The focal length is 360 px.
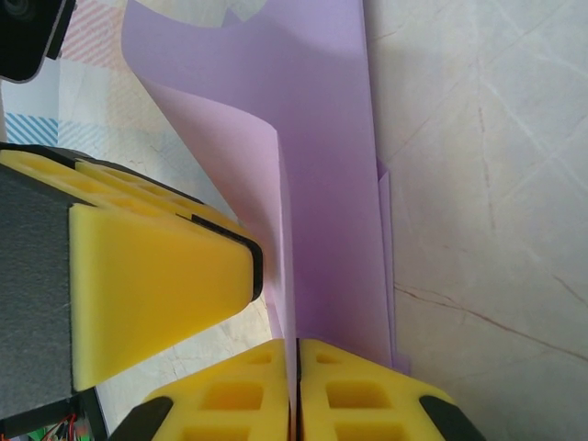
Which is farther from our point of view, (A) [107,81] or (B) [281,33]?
(A) [107,81]

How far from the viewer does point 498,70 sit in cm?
6.3

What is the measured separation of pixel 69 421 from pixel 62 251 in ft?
1.277

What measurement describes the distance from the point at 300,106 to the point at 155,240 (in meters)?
0.056

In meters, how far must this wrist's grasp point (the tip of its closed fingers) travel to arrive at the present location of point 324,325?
0.011

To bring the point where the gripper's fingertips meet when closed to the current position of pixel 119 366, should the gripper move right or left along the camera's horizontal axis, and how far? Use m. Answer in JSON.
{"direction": "left", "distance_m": 0.035}

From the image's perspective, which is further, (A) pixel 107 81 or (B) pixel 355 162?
(A) pixel 107 81

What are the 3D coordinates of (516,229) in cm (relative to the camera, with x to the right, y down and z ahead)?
(3.9, 0.1, 6.1)

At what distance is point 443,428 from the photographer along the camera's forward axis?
0.178ft

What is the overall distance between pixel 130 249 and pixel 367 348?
58 millimetres

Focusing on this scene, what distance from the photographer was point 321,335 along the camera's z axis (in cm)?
9.7

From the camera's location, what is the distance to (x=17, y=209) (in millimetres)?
63

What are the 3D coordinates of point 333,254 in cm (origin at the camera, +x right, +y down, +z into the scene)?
(1.1, 0.9, 9.4)

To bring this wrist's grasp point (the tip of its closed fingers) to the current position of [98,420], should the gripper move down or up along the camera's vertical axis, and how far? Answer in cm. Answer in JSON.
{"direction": "down", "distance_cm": 14.1}

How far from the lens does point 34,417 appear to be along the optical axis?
0.332 m

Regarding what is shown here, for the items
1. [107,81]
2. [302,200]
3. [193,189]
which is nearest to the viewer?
[302,200]

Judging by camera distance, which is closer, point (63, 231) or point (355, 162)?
point (63, 231)

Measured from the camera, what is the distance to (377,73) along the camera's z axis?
83mm

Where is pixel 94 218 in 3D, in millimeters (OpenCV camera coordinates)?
(-35, -1, 65)

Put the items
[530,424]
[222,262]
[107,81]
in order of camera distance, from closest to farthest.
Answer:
[530,424], [222,262], [107,81]

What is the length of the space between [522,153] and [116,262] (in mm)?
75

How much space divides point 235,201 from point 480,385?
92 mm

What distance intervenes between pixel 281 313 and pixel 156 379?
0.136 metres

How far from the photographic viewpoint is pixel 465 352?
6.9 cm

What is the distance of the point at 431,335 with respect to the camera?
2.91 inches

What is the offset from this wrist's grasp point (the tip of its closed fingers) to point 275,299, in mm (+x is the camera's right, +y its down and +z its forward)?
(-6, -11, 20)

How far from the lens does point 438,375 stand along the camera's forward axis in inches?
2.87
